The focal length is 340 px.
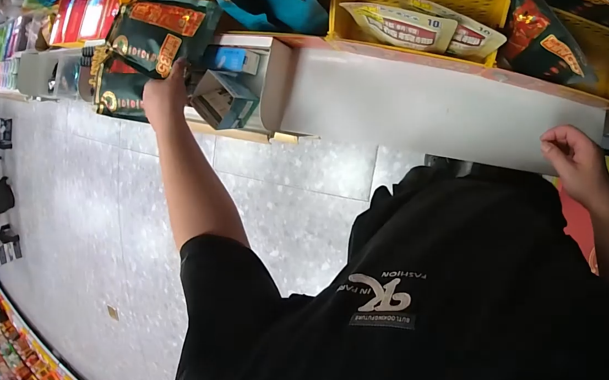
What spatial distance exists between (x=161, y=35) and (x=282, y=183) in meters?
1.057

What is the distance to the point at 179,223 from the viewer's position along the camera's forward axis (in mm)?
401

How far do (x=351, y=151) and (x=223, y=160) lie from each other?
2.140 feet

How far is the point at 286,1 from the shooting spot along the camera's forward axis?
42.7cm

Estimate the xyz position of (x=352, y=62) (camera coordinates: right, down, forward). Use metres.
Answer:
(0.078, -0.226, 0.569)

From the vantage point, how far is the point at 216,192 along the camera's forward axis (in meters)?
0.429

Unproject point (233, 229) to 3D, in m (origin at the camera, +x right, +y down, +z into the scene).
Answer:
(-0.090, 0.049, 0.417)

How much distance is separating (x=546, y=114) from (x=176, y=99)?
60.3 centimetres

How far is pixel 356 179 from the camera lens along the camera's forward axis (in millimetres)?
1426

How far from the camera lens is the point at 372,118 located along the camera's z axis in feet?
1.885

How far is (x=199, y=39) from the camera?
52.0 cm

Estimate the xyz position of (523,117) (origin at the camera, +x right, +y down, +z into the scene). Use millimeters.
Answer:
(367, -124, 476)

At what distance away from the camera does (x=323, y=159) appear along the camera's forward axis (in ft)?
4.803

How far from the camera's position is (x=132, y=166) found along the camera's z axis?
5.974ft

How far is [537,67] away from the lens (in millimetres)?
384
